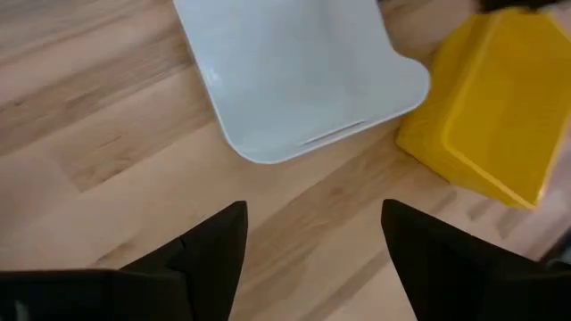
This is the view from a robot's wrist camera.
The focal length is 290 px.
Estimate how far the yellow baskets @ (500, 98) lies from the white basket @ (303, 80) in the physical scene. I need it in cm. Format: JSON
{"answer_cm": 21.0}
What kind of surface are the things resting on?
A light wood-look surface
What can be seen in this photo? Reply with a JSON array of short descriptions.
["pale grey-white tray-like object", "yellow bin", "two black gripper fingers", "blurry dark object at the top right"]
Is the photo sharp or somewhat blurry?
Somewhat blurry
What's farther from the viewpoint: the yellow baskets @ (500, 98) or point (252, 232)? Format: JSON
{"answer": "yellow baskets @ (500, 98)"}
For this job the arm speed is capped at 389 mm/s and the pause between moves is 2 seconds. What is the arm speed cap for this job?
389 mm/s
